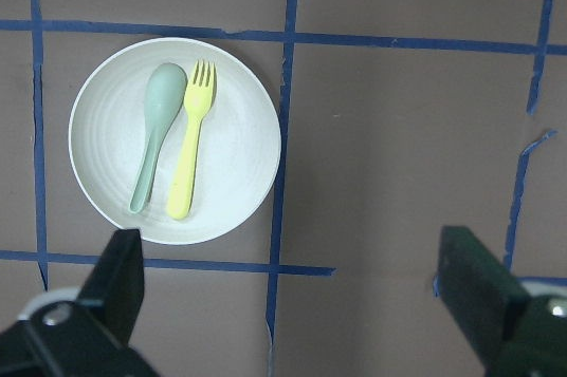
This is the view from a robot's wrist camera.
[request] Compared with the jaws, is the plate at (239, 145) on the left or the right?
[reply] The plate at (239, 145)? left.
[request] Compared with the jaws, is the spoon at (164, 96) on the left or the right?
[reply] The spoon at (164, 96)? left.
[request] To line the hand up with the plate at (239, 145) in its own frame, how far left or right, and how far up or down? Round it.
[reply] The gripper should go 3 cm to the left and 5 cm down.
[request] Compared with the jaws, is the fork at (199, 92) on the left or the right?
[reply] The fork at (199, 92)? left.
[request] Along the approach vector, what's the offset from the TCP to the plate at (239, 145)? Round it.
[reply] 32 cm or so.
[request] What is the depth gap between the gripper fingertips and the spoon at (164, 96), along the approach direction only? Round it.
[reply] About 31 cm.
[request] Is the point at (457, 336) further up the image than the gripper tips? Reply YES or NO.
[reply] NO.
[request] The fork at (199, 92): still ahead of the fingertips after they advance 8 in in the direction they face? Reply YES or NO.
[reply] YES
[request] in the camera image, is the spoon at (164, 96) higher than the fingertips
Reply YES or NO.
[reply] YES.
